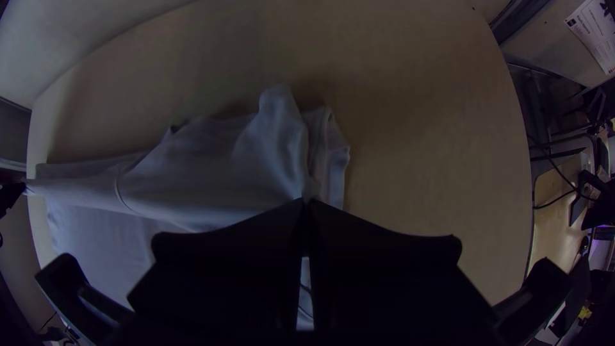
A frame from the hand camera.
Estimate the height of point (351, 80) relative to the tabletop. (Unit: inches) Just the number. 0
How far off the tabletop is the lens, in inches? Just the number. 8
